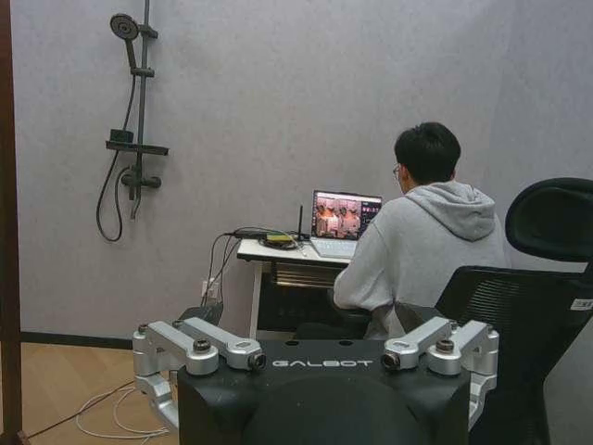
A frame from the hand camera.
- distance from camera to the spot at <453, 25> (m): 1.81
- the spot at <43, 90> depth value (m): 1.75
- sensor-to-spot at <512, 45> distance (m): 1.80
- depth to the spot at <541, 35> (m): 1.62
